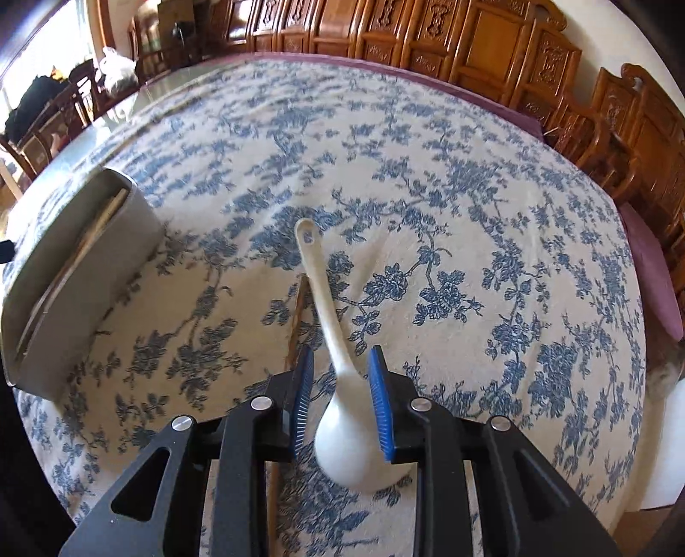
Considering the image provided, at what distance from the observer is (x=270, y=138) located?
0.843 ft

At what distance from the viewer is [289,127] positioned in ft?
0.89

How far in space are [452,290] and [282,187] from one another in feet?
0.54

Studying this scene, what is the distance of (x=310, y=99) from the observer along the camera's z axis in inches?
12.49

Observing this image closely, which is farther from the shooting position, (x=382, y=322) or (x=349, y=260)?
(x=349, y=260)

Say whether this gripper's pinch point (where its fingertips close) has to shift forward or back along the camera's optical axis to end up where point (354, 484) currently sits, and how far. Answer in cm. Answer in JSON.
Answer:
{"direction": "back", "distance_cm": 2.2}

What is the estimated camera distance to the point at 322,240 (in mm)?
188

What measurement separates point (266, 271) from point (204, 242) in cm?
6.2

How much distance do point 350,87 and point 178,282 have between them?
1.339 feet

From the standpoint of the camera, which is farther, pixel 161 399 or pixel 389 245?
pixel 389 245

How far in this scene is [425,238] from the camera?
0.19 meters

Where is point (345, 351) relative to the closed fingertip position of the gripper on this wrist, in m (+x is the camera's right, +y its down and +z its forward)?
(0.001, -0.002, 0.014)

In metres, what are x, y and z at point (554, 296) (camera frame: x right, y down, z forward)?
(0.187, 0.007, 0.175)

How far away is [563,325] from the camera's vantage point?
16.3cm

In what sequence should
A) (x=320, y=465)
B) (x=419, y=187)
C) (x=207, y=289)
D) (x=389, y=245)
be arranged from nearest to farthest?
1. (x=320, y=465)
2. (x=207, y=289)
3. (x=389, y=245)
4. (x=419, y=187)

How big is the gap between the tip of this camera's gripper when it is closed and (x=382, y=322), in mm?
43

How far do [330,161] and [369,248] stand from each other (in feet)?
0.36

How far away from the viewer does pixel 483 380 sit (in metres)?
0.14

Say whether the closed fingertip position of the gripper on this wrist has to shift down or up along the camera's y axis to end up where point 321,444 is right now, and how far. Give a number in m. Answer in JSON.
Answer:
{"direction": "down", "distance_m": 0.041}

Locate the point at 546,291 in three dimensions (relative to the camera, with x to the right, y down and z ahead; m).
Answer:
(0.178, 0.002, 0.177)

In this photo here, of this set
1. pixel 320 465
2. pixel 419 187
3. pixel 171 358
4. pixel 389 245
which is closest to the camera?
pixel 320 465

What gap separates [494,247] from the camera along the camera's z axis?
0.639 feet

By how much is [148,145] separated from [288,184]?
0.28 meters

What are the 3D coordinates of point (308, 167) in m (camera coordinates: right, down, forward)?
(-0.031, -0.115, 0.230)

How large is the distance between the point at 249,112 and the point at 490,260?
35.8cm

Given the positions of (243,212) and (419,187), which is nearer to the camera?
(243,212)

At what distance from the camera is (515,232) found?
206mm
